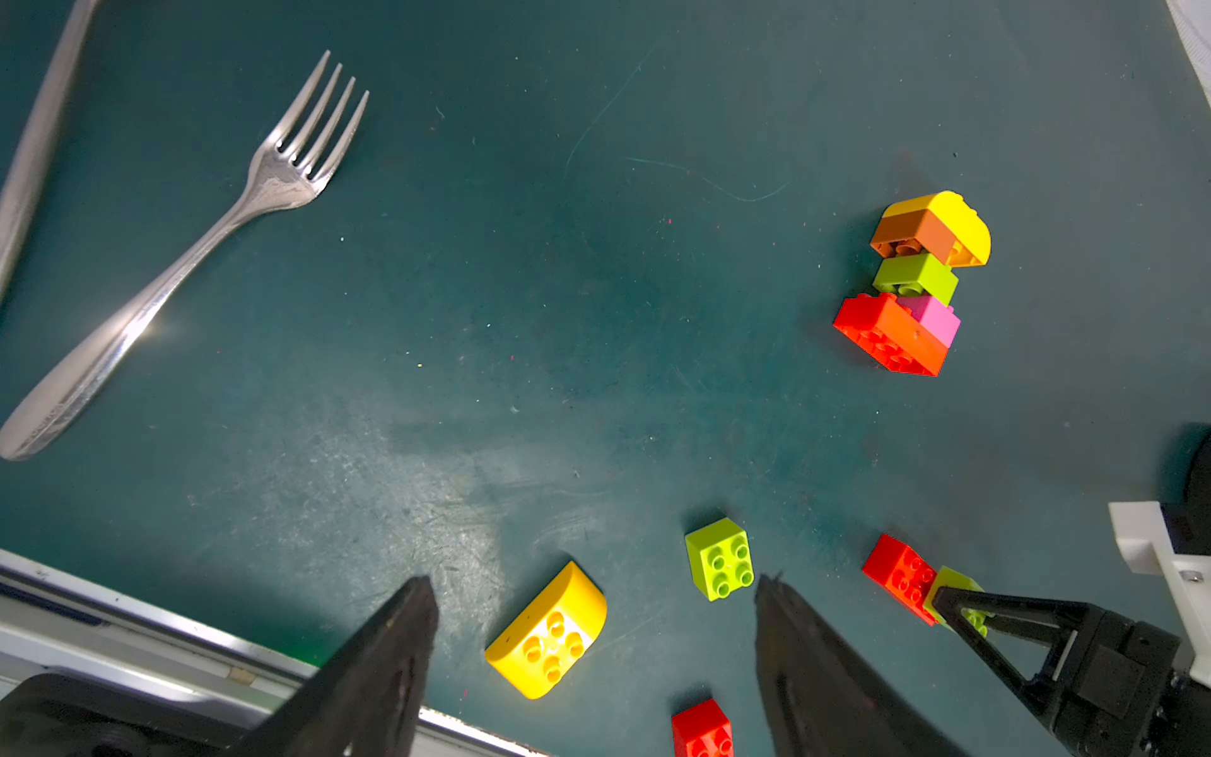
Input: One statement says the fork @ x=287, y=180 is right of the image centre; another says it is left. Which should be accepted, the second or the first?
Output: The second
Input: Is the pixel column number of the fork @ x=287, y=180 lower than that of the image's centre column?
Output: Yes
